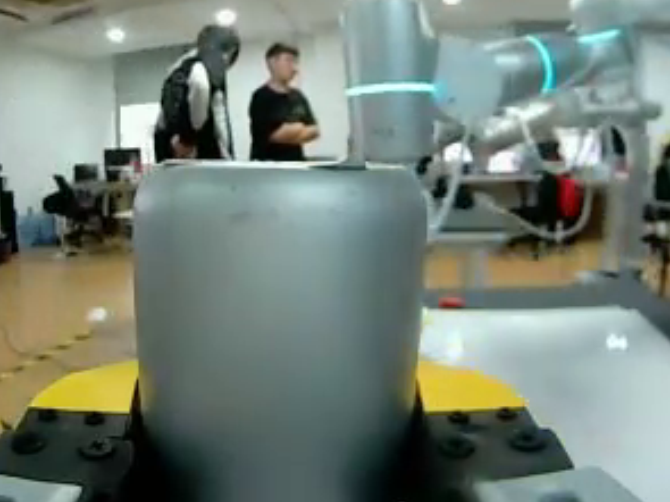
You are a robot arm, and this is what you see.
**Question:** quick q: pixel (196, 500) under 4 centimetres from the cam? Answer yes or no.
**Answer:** no

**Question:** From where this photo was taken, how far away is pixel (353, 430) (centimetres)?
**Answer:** 7.7

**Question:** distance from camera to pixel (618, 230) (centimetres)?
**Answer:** 212.9

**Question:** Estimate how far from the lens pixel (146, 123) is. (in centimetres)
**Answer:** 526.4

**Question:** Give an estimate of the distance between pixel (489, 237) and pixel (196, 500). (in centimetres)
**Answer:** 162.4

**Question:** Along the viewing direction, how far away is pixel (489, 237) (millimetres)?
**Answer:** 1602

